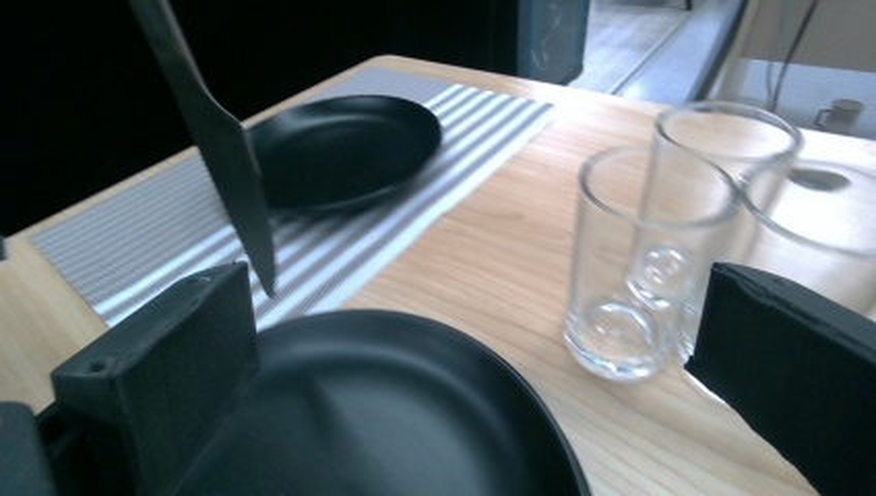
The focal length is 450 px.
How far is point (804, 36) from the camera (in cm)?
122.8
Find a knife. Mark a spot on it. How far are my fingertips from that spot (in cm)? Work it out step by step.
Where the fingertips would meet: at (471, 273), depth ≈ 11.2 cm
Knife: at (224, 143), depth ≈ 18.0 cm
Forward = object depth - fingertip depth = 18.0 - 11.2 = 6.8 cm
Right of the fingertips ≈ -9.4 cm
Down from the fingertips ≈ -4.8 cm
Total distance = √(forward² + right² + down²) = √(6.8² + (-9.4)² + (-4.8)²) = 12.6 cm
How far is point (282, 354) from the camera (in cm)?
24.0
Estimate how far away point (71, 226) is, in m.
0.406
